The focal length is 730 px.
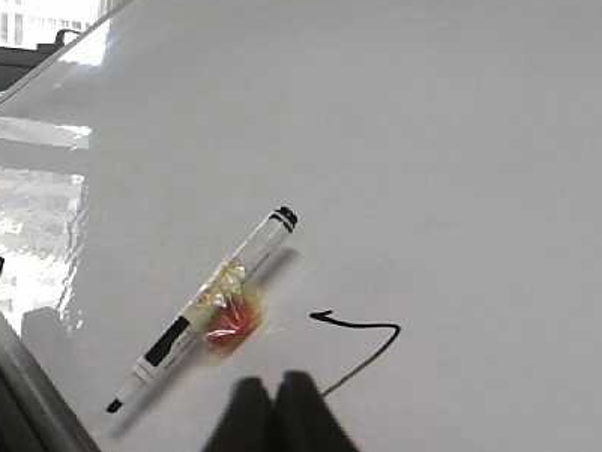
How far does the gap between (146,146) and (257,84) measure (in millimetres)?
110

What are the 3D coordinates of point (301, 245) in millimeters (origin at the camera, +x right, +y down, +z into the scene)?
(0, 11, 417)

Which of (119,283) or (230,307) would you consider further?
(119,283)

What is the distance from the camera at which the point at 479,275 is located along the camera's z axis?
0.34 meters

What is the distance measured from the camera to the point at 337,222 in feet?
1.36

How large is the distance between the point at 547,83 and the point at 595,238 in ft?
0.40

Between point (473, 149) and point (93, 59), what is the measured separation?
580mm

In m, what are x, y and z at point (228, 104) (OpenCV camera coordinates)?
(-0.058, -0.098, 0.592)

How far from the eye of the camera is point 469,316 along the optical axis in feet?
1.06

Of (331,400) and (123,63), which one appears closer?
(331,400)

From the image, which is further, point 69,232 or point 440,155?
point 69,232

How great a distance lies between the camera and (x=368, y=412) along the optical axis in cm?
31.1

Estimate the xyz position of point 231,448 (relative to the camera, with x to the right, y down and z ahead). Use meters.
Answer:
(-0.008, 0.026, 0.087)

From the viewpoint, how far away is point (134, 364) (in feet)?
1.35

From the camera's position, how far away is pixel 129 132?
2.145ft

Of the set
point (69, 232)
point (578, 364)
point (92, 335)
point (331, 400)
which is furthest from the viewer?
point (69, 232)

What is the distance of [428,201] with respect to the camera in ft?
1.27

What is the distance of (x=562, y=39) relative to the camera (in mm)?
428

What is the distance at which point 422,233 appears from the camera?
37.4 cm

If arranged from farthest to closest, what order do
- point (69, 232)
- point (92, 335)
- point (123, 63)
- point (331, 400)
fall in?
point (123, 63), point (69, 232), point (92, 335), point (331, 400)

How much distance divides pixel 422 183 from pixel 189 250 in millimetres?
159

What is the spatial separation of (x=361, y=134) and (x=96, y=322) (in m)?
0.21

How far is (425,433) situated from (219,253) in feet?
0.65
